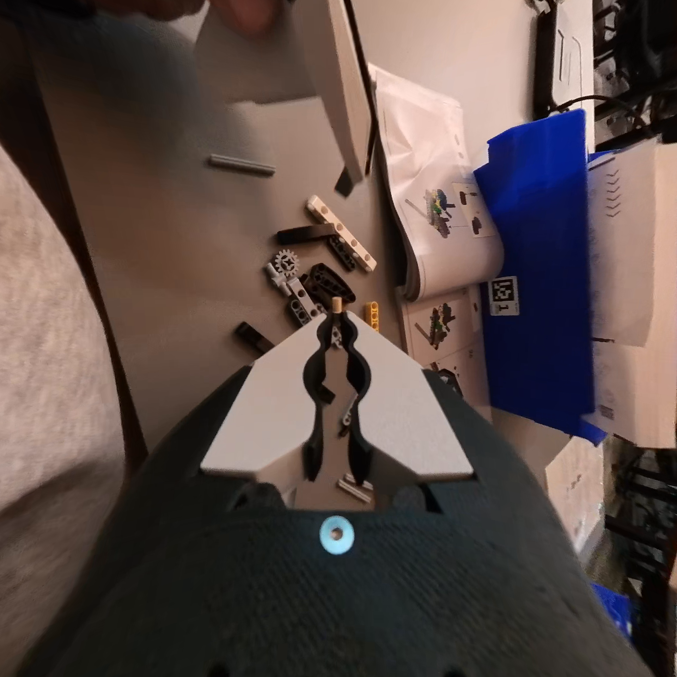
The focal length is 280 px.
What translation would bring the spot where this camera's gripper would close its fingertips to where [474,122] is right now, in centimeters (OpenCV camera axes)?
(14.9, -22.1, 15.7)

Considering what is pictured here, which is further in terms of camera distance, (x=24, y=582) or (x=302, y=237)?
(x=302, y=237)

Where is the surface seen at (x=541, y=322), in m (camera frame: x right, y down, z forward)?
(0.194, -0.015, 0.272)

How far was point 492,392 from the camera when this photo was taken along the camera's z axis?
0.34 m

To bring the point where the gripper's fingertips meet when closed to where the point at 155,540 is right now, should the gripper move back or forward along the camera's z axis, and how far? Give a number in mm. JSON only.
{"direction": "back", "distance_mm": 100}

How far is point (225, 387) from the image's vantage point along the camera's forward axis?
8.7cm

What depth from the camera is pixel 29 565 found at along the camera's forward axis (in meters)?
0.09

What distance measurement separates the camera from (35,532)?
3.55 inches

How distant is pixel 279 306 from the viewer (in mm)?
192

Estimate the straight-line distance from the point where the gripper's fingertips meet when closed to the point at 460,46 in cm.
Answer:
34.1

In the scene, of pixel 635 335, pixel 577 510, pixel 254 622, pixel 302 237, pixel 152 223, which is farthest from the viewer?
pixel 577 510

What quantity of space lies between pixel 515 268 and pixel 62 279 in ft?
1.08

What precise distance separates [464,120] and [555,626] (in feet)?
1.28

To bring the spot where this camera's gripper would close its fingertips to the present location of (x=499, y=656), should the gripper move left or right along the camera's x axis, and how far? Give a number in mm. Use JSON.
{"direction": "right", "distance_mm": 21}

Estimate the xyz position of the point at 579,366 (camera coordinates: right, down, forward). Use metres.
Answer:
(0.214, 0.025, 0.252)

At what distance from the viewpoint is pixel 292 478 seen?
2.77 inches

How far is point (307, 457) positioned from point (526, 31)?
1.884 feet

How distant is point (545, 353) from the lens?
275 mm

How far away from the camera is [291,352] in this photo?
0.10m

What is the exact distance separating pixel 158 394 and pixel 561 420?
1.117ft

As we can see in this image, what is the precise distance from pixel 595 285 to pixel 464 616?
287 mm

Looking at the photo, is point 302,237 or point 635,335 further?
point 635,335

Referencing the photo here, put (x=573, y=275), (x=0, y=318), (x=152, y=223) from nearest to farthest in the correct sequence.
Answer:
(x=0, y=318)
(x=152, y=223)
(x=573, y=275)

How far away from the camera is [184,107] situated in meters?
0.16

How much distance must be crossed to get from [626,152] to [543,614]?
0.30m

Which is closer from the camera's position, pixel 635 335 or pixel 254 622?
pixel 254 622

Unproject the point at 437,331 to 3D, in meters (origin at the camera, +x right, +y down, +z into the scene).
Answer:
(0.097, -0.007, 0.280)
